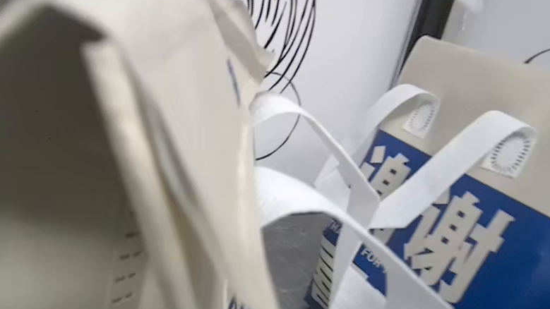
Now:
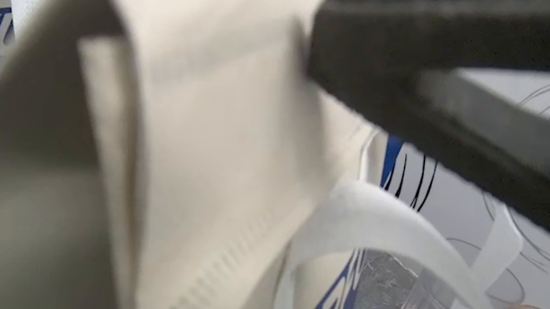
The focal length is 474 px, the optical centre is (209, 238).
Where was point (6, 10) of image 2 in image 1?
hidden
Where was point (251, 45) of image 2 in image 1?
moved
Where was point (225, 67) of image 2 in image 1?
moved
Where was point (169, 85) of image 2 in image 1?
moved
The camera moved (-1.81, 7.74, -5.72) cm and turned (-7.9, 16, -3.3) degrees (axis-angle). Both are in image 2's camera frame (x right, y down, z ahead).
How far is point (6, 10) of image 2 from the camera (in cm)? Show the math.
Match in image 1: hidden, so can't triangulate
Estimated depth ≈ 27.3 cm
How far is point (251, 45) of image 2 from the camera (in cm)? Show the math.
Match in image 1: it moved, so can't triangulate
Estimated depth ≈ 6.7 cm
